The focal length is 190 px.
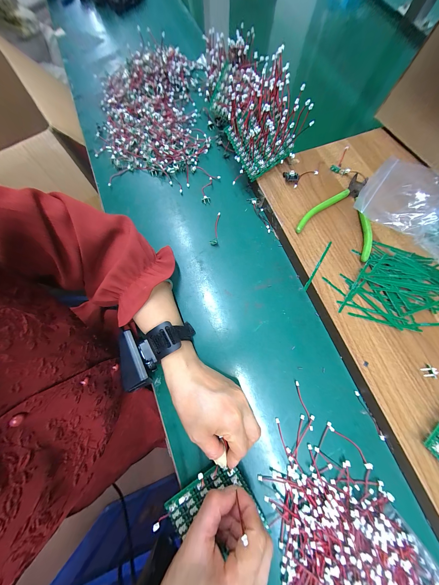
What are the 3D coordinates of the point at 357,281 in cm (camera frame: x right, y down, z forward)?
(18.7, -1.5, 25.5)

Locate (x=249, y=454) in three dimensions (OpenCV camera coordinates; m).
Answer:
(0.037, 0.198, 0.229)

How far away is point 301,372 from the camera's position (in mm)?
253

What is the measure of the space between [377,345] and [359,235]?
156 millimetres

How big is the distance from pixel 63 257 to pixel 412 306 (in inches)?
16.71

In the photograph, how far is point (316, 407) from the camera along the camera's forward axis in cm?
24.1

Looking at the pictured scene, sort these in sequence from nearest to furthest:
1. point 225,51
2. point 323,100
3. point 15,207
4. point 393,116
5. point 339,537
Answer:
point 15,207
point 339,537
point 393,116
point 225,51
point 323,100

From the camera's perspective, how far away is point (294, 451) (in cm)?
22.7

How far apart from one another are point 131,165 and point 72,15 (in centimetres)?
62.4

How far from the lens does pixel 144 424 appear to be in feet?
1.118

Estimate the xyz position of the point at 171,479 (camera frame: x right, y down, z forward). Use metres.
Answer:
(-0.204, 0.800, 0.803)

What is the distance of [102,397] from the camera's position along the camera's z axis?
0.769 feet

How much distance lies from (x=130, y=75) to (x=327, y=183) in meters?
0.477

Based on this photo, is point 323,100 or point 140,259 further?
point 323,100

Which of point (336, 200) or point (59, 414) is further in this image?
point (336, 200)

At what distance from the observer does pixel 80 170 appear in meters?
0.426

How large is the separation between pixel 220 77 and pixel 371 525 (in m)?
0.676

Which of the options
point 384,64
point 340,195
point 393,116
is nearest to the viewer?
point 340,195

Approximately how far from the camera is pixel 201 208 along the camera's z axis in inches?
13.29

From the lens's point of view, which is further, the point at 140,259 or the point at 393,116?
the point at 393,116

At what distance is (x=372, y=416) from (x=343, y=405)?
35 mm

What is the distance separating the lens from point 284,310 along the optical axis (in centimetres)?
27.9

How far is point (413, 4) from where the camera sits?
46.5cm
